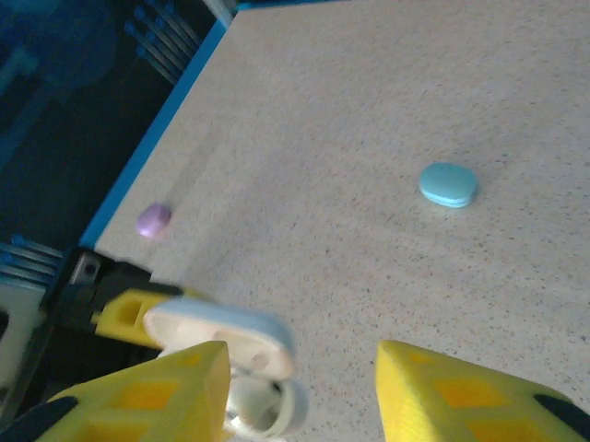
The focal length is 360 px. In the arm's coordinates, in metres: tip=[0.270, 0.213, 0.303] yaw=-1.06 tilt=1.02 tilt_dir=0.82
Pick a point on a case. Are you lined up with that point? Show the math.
Case: pixel (244, 368)
Going straight down, the gripper lands at: (444, 398)
Error right in the image ~ -0.030 m
Error up in the image ~ 0.001 m
Image right, in the arm's axes = (cos(yaw), sin(yaw)) = (cos(-1.06), sin(-1.06)) = (0.489, -0.872)
Image up, in the arm's axes = (-sin(yaw), cos(yaw)) = (0.872, 0.489)
Move = error right * image right + error up * image up = -0.030 * (0.489, -0.872) + 0.001 * (0.872, 0.489) = (-0.014, 0.027) m
Target = tip + move = (0.270, 0.213) + (-0.014, 0.027) = (0.256, 0.240) m
Length of the move = sqrt((-0.014)**2 + 0.027**2) = 0.030 m
Lined up (within 0.02 m)? 0.030 >= 0.02, so no
